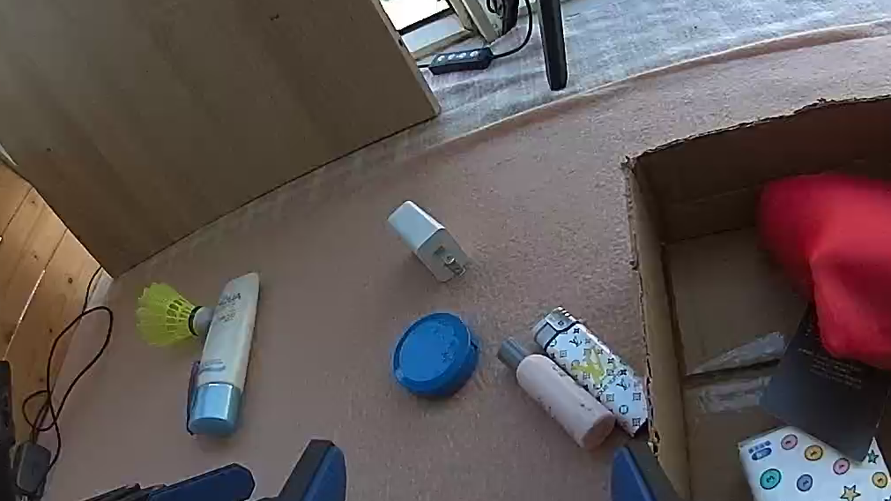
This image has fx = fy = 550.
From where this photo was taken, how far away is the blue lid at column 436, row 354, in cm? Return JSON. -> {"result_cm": 29.8}
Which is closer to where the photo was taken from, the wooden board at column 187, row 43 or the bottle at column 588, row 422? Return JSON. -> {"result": "bottle"}
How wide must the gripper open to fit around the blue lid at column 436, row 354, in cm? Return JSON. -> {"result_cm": 4.8}
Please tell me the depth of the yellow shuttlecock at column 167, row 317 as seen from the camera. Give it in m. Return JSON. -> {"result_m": 0.429}
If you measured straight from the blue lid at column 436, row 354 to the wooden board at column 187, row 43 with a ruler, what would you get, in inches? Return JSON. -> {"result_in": 15.3}
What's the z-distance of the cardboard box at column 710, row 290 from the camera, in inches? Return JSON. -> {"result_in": 9.7}
